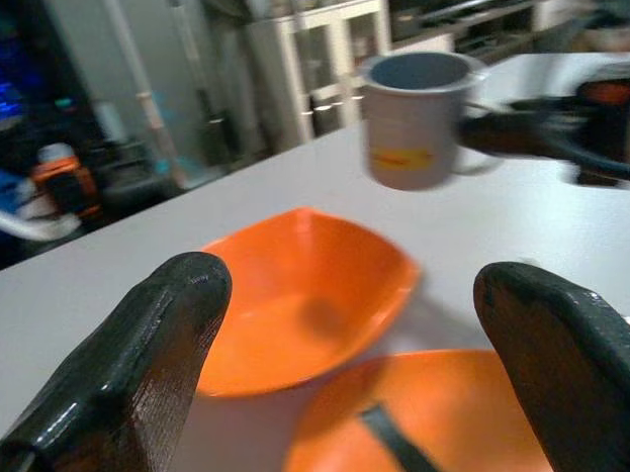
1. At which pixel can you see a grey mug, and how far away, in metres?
415,117, 0.26 m
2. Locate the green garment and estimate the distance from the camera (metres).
I can't answer that: there isn't a green garment in the photo.
